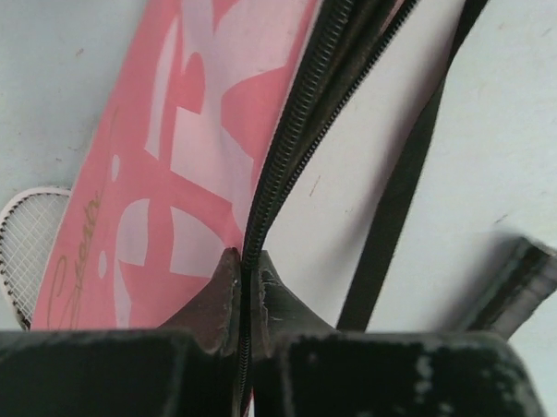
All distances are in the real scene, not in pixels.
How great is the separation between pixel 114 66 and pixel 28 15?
0.080m

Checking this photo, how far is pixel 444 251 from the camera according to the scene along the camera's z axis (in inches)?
10.19

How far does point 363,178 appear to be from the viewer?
0.845ft

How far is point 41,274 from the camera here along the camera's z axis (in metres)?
0.353

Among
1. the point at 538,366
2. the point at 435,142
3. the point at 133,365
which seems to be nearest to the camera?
the point at 133,365

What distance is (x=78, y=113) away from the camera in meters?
0.297

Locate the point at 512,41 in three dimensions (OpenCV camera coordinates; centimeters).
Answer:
(12.3, -8.8, 21.7)

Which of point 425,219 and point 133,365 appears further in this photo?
point 425,219

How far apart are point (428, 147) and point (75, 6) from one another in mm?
258

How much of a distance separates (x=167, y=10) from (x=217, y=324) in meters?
0.234

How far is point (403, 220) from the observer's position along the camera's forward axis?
0.846ft

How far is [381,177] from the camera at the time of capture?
254 mm

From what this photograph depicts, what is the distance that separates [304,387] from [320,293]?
0.867 ft

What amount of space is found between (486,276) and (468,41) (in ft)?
0.461

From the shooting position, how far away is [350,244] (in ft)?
0.896

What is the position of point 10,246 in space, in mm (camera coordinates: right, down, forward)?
(-252, 36, 355)

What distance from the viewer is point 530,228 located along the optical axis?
0.242 m

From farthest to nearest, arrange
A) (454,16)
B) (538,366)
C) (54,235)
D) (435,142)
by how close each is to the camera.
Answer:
(54,235) → (538,366) → (435,142) → (454,16)

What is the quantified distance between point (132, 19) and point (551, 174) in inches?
10.94

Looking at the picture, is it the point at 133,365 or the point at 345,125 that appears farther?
the point at 345,125

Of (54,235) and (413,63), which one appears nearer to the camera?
(413,63)

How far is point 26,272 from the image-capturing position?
1.177 feet

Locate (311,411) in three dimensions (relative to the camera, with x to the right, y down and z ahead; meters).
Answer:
(0.003, 0.016, 0.030)
